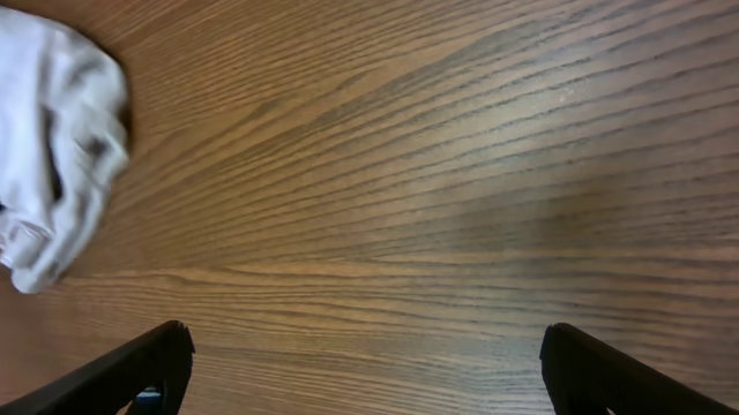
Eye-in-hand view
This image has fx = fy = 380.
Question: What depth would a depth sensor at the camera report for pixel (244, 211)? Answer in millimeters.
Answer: ~297 mm

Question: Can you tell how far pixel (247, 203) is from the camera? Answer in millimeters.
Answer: ~294 mm

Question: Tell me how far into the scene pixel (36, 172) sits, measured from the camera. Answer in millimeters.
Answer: ~343 mm

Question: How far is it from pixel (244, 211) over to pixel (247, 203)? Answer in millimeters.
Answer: ~8 mm

